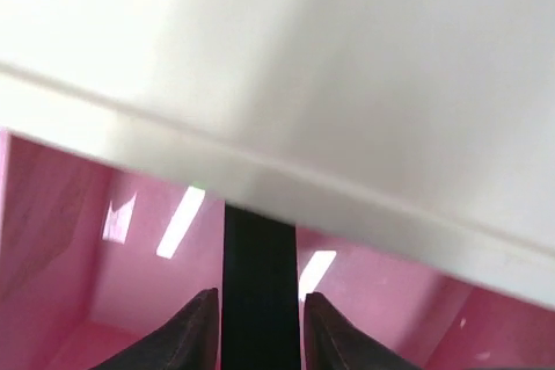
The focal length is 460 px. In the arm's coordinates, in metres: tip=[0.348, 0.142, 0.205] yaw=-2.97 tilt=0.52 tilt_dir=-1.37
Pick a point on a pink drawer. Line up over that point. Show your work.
Pink drawer: at (101, 249)
Where the gripper would land: (259, 297)
Gap right in the image: about -0.062 m
Gap up in the image: about 0.005 m
Image right, in the arm's axes = (cos(yaw), sin(yaw)) = (cos(-2.97), sin(-2.97)) = (-0.985, -0.171)
Image up, in the arm's axes = (-sin(yaw), cos(yaw)) = (0.171, -0.985)
Move = gap right * image right + gap up * image up = -0.062 * (-0.985, -0.171) + 0.005 * (0.171, -0.985) = (0.062, 0.006) m
Target = tip + move = (0.348, 0.142) + (0.062, 0.006) = (0.410, 0.148) m
Length of the move = sqrt(0.062^2 + 0.006^2) = 0.062 m
Lined up to begin with (within 0.02 m)? 0.062 >= 0.02, so no
